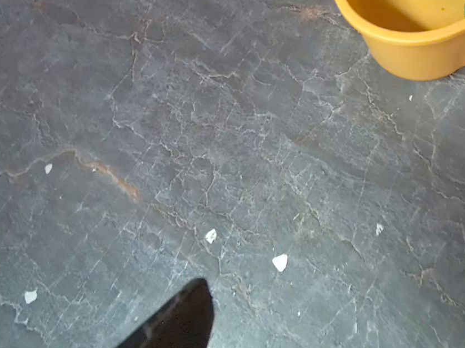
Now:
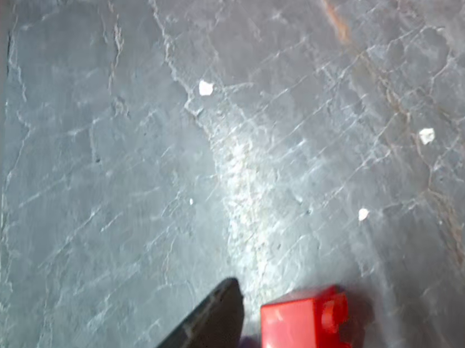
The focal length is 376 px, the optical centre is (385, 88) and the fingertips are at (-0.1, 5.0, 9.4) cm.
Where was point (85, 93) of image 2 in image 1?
out of view
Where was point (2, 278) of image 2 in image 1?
out of view
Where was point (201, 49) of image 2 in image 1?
[21, 267]
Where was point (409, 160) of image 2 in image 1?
[202, 261]
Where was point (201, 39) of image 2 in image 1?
[19, 258]
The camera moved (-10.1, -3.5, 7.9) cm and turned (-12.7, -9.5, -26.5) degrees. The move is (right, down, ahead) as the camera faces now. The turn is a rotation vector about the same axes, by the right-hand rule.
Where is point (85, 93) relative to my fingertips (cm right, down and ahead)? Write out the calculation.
In image 1: out of view, so can't triangulate
Estimated depth ≈ 20.1 cm
Right of the camera = (x - centre x) * depth / focal length = (85 - 385) * 20.1 / 376 = -16.0 cm
Down from the camera = (y - centre y) * depth / focal length = (93 - 88) * 20.1 / 376 = 0.3 cm
Offset = (right, down, depth) - fingertips = (-16.0, 0.3, 20.1) - (-0.1, 5.0, 9.4) = (-15.9, -4.7, 10.7) cm
Is that point where the fingertips would close? no
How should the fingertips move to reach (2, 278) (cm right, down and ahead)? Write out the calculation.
In image 1: out of view, so can't triangulate
Estimated depth ≈ 17.6 cm
Right of the camera ≈ -18.1 cm
Down from the camera ≈ 8.4 cm
Offset = (right, down, depth) - fingertips = (-18.1, 8.4, 17.6) - (-0.1, 5.0, 9.4) = (-18.0, 3.4, 8.2) cm
Is that point where the fingertips would close? no
